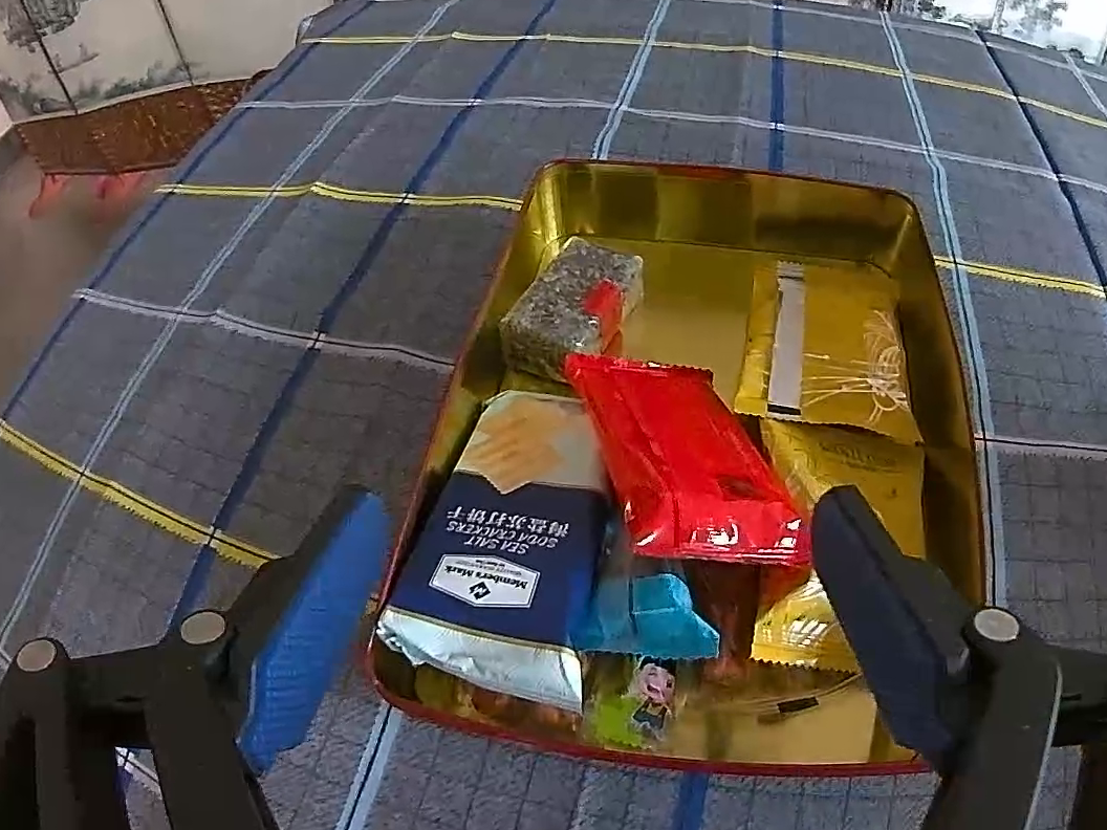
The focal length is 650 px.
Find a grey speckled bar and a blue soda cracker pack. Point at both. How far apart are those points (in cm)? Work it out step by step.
Grey speckled bar: at (563, 305), depth: about 26.1 cm
Blue soda cracker pack: at (495, 552), depth: about 18.1 cm
Gap in the image plane: about 7.7 cm
Depth gap = 26.1 - 18.1 = 8.0 cm
Total distance = sqrt(gap in the image plane^2 + depth gap^2) = sqrt(7.7^2 + 8.0^2) = 11.1 cm
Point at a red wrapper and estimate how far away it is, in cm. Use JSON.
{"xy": [686, 467], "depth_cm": 18.9}
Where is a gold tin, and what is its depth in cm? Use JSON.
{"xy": [943, 347], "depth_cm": 22.0}
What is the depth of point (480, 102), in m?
0.43
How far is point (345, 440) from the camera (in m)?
0.26
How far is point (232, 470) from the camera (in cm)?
24.8
